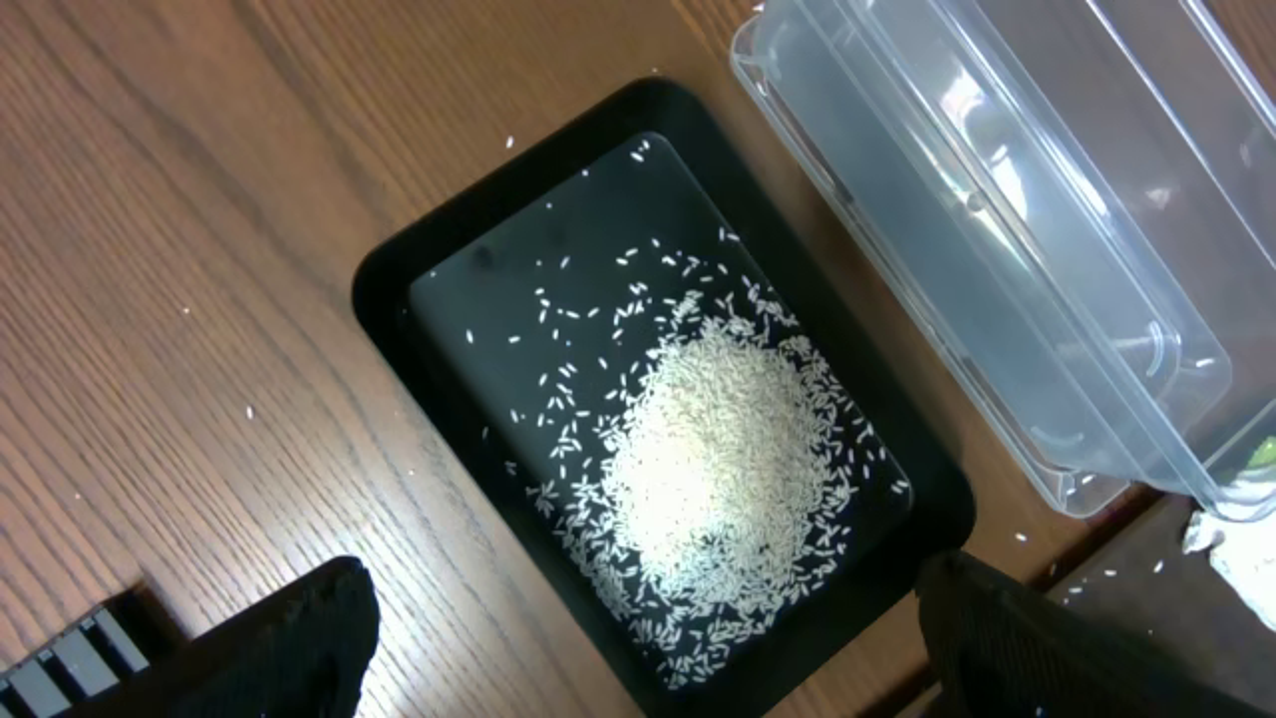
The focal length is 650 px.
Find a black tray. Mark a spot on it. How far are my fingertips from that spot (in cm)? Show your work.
Where the fingertips would meet: at (637, 589), depth ≈ 9.5 cm
Black tray: at (449, 278), depth ≈ 32.1 cm
Forward = object depth - fingertip depth = 32.1 - 9.5 = 22.6 cm
Right of the fingertips ≈ -9.5 cm
Down from the fingertips ≈ -7.4 cm
Distance = √(forward² + right² + down²) = √(22.6² + (-9.5)² + (-7.4)²) = 25.6 cm
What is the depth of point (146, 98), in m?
0.309
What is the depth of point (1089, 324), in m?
0.256
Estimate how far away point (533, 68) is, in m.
0.333
